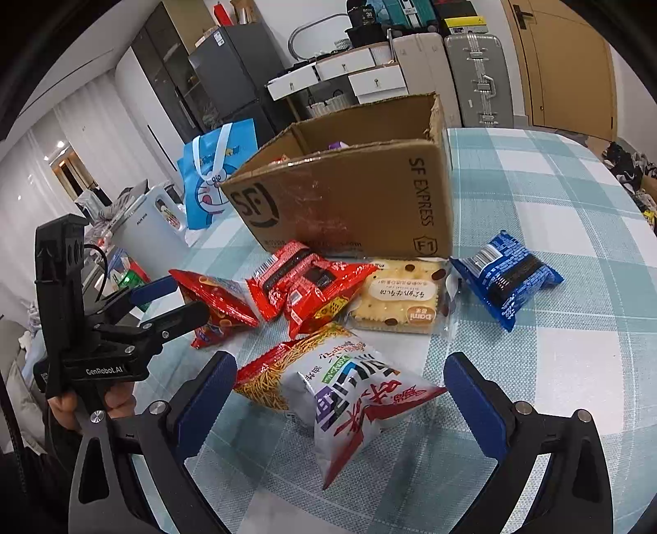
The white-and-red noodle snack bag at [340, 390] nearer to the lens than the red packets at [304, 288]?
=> Yes
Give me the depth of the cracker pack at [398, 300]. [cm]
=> 18.9 cm
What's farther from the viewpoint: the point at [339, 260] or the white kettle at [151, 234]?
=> The white kettle at [151, 234]
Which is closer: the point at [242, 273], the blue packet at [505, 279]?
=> The blue packet at [505, 279]
